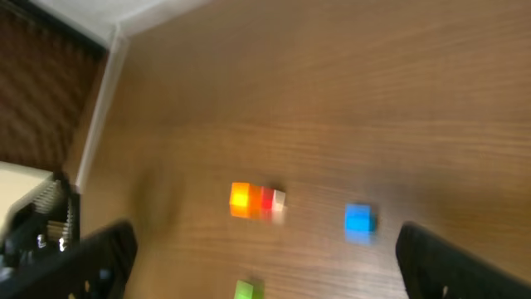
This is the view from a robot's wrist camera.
The gap from the gripper tips to the green cube at (246, 286) is around thirty-one centimetres.
